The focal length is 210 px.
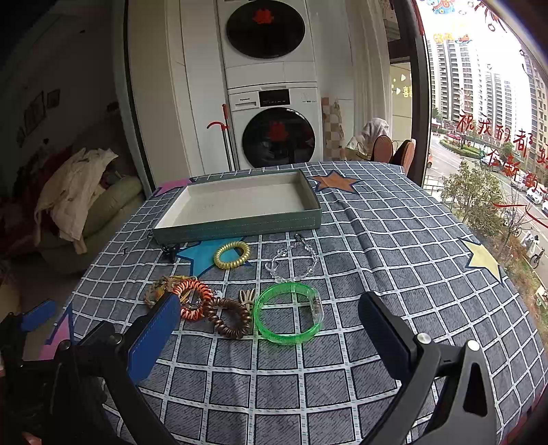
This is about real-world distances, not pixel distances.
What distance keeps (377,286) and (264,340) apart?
0.478 ft

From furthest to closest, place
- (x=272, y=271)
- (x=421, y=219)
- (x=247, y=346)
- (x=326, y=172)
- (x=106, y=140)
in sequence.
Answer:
(x=106, y=140), (x=326, y=172), (x=421, y=219), (x=272, y=271), (x=247, y=346)

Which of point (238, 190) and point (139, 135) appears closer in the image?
point (238, 190)

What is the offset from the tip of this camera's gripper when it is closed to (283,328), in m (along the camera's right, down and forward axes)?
(0.015, 0.060, 0.071)

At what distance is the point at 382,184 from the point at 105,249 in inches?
26.30

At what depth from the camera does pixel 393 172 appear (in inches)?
20.80

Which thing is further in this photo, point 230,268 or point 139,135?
point 139,135

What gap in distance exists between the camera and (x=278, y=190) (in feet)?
1.559

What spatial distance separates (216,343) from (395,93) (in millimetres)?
1607

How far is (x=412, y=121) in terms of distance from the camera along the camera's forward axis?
856mm

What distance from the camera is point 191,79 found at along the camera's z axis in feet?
3.459

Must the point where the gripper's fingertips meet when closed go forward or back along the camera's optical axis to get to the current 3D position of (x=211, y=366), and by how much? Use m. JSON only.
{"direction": "forward", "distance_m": 0.039}

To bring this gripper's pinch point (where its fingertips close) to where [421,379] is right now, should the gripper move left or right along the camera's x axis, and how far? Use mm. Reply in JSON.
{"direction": "right", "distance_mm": 47}

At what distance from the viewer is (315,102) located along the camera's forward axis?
1174mm

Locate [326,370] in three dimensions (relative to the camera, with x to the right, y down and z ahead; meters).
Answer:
(0.053, 0.123, 0.156)

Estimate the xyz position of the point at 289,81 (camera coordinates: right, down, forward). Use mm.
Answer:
(138, -971, 1083)

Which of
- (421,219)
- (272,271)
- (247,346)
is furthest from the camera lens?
(421,219)

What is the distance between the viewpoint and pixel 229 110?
46.67 inches

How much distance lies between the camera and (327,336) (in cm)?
18.6

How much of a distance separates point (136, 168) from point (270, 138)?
2.929ft

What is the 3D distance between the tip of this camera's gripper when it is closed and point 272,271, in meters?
0.143

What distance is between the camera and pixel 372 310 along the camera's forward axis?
0.282 ft

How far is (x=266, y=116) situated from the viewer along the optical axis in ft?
4.001

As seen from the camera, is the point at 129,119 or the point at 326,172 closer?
the point at 326,172

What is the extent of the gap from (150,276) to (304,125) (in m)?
1.323

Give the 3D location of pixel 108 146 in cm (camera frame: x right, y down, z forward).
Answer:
(-112.5, -61.4, 106.9)

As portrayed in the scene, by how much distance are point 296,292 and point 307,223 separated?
0.422 ft
